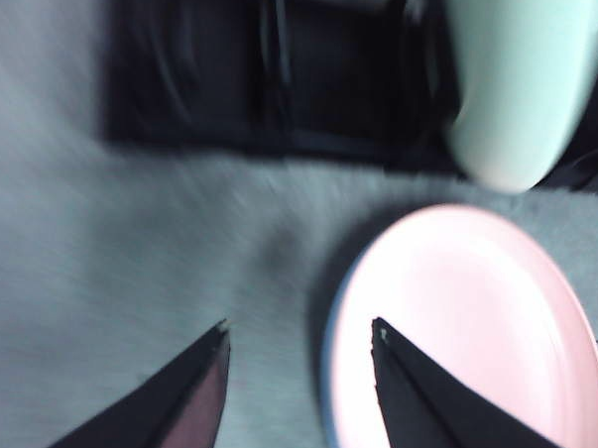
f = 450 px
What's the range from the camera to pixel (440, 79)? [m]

It's about 0.236 metres away.

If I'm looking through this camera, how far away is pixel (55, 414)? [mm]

192 millimetres, roughly.

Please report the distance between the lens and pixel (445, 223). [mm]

275 millimetres from the camera.

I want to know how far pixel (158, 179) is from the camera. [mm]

235 millimetres, roughly.

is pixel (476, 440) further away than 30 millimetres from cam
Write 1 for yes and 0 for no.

1

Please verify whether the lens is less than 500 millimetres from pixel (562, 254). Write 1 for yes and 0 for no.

1

